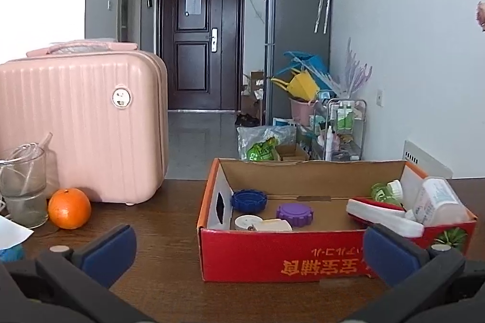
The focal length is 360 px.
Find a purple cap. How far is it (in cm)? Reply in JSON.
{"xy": [295, 212], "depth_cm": 50.9}
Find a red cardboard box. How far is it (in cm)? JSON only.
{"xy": [281, 262], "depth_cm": 36.5}
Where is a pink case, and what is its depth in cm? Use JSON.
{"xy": [76, 126], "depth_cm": 48.6}
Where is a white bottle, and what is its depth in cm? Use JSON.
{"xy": [438, 200], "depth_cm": 38.2}
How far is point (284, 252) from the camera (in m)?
0.361
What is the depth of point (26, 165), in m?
0.448
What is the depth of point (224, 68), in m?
4.741
